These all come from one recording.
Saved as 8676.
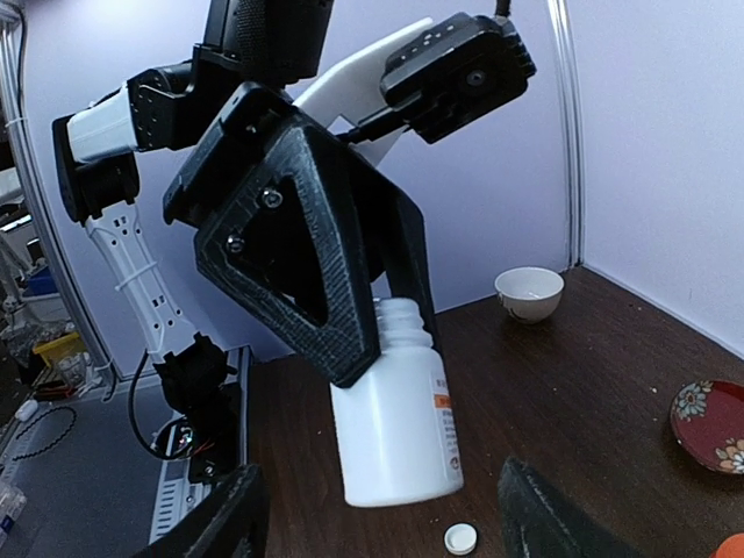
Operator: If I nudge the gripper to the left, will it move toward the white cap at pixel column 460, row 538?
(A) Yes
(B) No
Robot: (B) No
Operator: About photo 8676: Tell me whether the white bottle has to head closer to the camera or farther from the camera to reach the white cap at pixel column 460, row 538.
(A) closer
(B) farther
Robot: (B) farther
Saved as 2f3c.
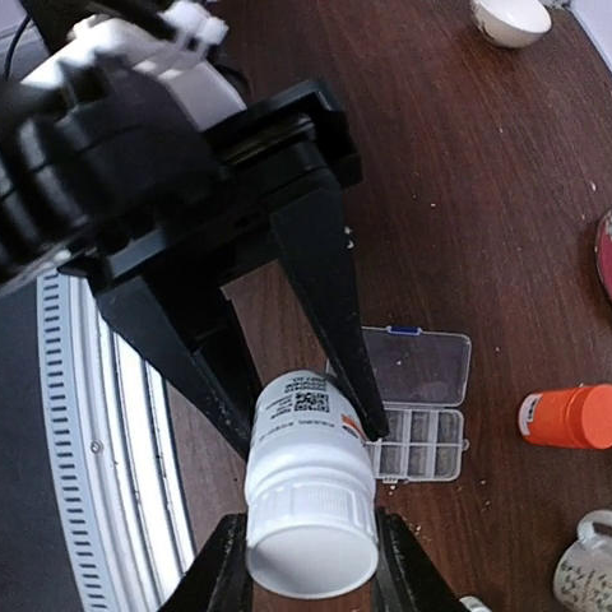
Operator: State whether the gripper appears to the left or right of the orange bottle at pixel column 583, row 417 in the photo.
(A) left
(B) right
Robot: (A) left
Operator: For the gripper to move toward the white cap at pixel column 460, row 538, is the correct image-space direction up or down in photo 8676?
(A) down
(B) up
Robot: (A) down
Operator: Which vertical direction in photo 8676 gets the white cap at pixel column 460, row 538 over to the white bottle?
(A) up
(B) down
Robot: (A) up
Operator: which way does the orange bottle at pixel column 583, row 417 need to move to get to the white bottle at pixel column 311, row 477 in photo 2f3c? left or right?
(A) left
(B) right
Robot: (A) left
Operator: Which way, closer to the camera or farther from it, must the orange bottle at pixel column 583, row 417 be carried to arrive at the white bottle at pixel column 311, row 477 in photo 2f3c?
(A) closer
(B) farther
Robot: (A) closer
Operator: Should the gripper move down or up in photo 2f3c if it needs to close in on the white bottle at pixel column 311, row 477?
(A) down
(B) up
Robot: (B) up
